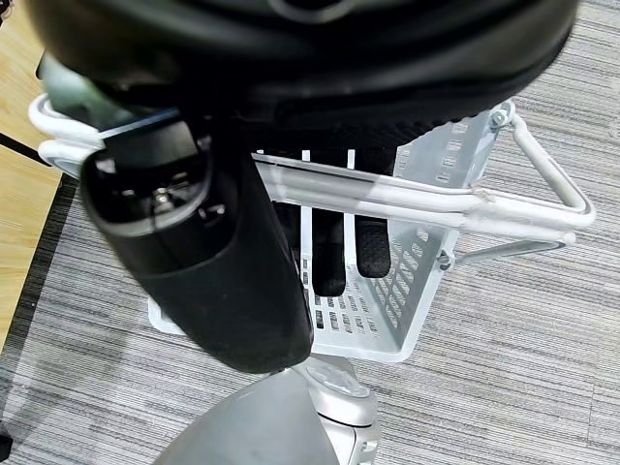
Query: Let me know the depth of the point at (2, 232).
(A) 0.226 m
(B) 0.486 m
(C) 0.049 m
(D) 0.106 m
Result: B
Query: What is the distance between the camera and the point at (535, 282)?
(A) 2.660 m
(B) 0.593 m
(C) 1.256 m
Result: B
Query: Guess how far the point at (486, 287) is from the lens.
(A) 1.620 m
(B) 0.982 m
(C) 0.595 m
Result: C
